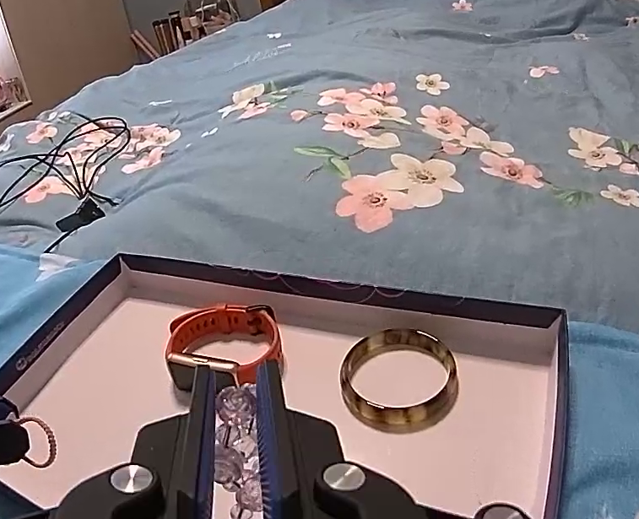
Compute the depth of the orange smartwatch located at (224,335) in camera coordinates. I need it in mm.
Its depth is about 317 mm.

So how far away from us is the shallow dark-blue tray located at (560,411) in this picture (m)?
I'd estimate 0.213 m.

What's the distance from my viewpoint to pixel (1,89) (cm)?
212.7 cm or so.

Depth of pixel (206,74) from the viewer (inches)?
45.2 in, roughly.

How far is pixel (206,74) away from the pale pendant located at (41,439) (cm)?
Looks like 104.8 cm.

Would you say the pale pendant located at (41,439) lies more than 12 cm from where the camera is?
Yep.

